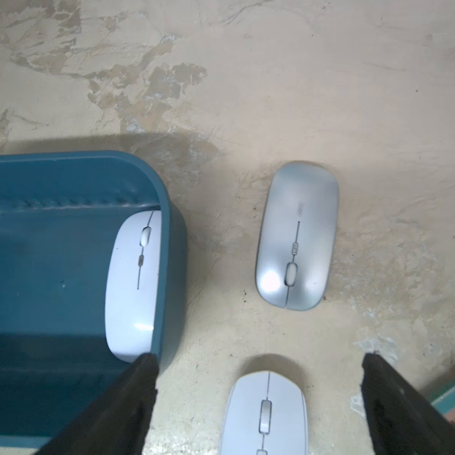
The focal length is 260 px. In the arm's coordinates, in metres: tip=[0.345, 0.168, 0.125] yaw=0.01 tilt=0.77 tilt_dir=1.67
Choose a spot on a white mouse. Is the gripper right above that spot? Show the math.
White mouse: at (265, 424)
Where the gripper would land: (273, 340)
Error right in the image: about -0.005 m
Error up in the image: about -0.046 m
Image right, in the arm's axes = (cos(yaw), sin(yaw)) = (cos(0.01), sin(0.01)) = (1.000, 0.010)
Image up, in the arm's axes = (-sin(yaw), cos(yaw)) = (-0.010, 1.000)
Move = error right * image right + error up * image up = -0.005 * (1.000, 0.010) + (-0.046) * (-0.010, 1.000) = (-0.005, -0.046) m
New position = tip + move = (0.345, 0.168) + (-0.005, -0.046) = (0.340, 0.122) m
Distance to move = sqrt((-0.005)^2 + (-0.046)^2) = 0.046 m
Lined up (within 0.02 m)? 0.046 >= 0.02, so no
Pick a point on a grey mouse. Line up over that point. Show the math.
Grey mouse: at (300, 212)
Where the gripper would land: (273, 340)
Error right in the image: about 0.022 m
Error up in the image: about 0.088 m
Image right, in the arm's axes = (cos(yaw), sin(yaw)) = (cos(0.01), sin(0.01)) = (1.000, 0.010)
Image up, in the arm's axes = (-sin(yaw), cos(yaw)) = (-0.010, 1.000)
Move = error right * image right + error up * image up = 0.022 * (1.000, 0.010) + 0.088 * (-0.010, 1.000) = (0.021, 0.088) m
New position = tip + move = (0.345, 0.168) + (0.021, 0.088) = (0.366, 0.256) m
Distance to move = sqrt(0.021^2 + 0.088^2) = 0.090 m
Lined up to begin with (within 0.02 m)? 0.090 >= 0.02, so no
